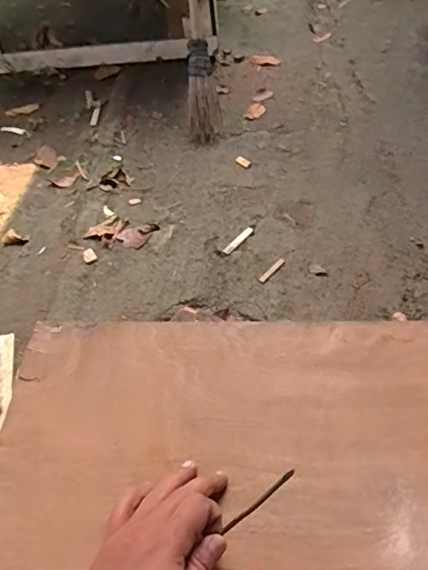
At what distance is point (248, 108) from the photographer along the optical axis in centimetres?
206.2

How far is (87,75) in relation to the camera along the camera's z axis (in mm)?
2414

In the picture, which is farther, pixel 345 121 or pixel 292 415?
pixel 345 121

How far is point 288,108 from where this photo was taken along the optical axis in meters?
2.011

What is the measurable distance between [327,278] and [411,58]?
4.811 ft

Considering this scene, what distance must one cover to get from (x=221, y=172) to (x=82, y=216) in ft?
1.478

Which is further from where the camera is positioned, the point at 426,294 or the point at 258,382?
the point at 426,294

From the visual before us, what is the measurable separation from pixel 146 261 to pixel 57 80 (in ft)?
4.632

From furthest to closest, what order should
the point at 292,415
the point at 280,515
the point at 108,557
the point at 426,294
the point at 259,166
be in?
the point at 259,166 → the point at 426,294 → the point at 292,415 → the point at 280,515 → the point at 108,557

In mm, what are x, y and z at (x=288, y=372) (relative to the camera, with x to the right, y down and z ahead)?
(76, 89, 548)

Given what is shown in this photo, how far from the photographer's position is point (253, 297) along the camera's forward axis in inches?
50.66

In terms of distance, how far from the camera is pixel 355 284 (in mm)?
1272

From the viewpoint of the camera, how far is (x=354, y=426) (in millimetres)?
510

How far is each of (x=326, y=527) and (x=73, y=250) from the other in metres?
1.161

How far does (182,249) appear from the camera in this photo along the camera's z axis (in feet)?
4.717

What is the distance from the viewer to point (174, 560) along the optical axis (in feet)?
1.258

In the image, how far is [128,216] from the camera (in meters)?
1.551

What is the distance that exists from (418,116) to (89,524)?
176.9cm

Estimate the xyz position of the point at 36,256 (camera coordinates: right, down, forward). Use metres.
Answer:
(-0.476, -0.077, 1.470)

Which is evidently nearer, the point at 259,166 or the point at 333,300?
the point at 333,300

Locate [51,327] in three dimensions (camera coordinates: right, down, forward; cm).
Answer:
(-18.0, 4.7, 60.8)

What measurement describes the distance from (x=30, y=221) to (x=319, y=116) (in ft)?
3.483

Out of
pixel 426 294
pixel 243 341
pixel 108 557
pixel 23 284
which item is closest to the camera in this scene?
pixel 108 557
